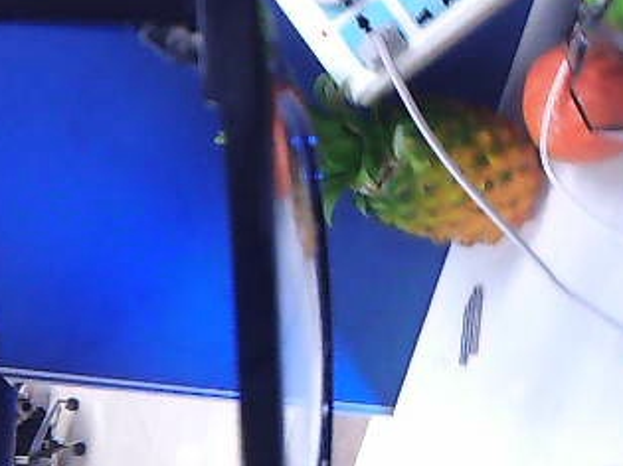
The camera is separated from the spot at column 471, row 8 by 564 mm.
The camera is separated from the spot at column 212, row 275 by 653 mm.
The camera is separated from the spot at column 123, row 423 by 4077 mm.
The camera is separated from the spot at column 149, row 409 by 3816 mm.
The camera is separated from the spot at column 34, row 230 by 599 mm.
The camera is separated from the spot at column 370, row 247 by 699 mm.
